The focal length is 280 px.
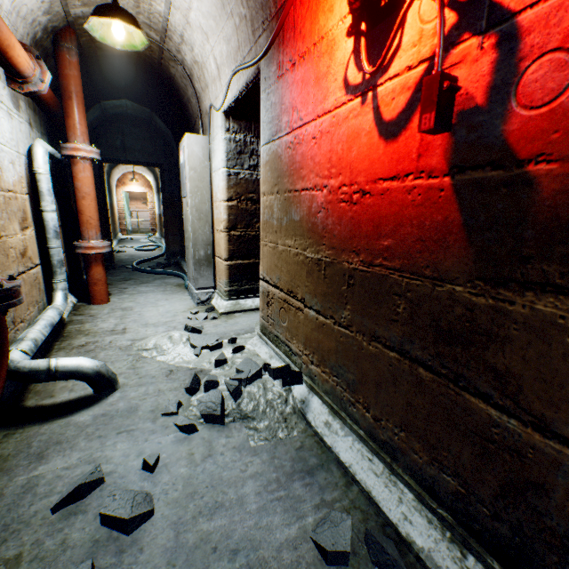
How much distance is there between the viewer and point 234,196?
10.3 ft

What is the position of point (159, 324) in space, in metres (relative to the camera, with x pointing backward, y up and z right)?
(-2.97, -0.41, -1.30)

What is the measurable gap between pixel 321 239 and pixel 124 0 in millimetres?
3223

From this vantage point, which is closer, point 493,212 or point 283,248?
point 493,212

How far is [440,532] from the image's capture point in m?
0.94

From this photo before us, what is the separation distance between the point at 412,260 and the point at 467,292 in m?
0.21

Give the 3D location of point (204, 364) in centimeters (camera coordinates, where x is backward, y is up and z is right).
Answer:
(-217, -61, -61)

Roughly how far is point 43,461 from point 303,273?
5.08ft

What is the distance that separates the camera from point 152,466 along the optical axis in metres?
1.24

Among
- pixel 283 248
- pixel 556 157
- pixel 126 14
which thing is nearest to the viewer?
pixel 556 157

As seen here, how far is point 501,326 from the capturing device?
75cm

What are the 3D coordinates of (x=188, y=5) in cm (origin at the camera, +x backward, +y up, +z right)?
(-244, 239, -82)

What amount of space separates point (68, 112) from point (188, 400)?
3311mm

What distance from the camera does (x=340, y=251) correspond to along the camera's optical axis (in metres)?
1.34

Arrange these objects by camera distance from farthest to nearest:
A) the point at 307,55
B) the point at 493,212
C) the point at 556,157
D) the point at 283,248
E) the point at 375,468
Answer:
the point at 283,248, the point at 307,55, the point at 375,468, the point at 493,212, the point at 556,157

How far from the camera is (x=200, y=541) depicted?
100 cm

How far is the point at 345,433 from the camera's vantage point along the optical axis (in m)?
1.37

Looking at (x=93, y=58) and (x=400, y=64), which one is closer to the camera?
(x=400, y=64)

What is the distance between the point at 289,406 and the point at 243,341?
0.97 m

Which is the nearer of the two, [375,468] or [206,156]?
[375,468]

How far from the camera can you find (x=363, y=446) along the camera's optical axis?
127 cm

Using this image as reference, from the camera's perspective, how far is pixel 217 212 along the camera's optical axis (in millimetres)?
3344

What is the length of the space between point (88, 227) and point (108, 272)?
2.45 metres
